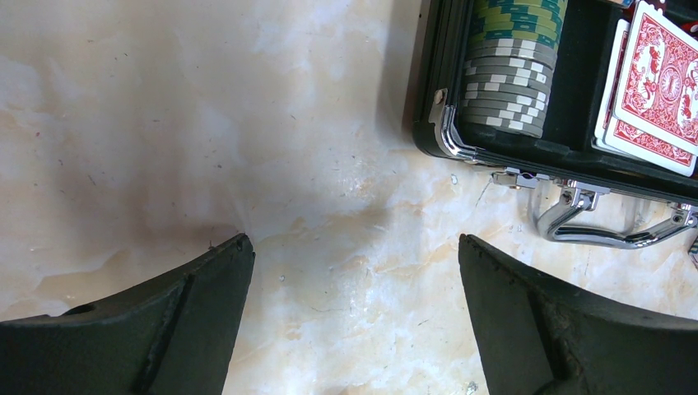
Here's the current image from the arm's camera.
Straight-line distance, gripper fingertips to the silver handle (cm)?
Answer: 18.5 cm
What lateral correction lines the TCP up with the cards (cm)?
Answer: 17.5 cm to the right
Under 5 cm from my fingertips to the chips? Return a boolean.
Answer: False
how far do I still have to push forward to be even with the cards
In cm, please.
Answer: 9.8 cm
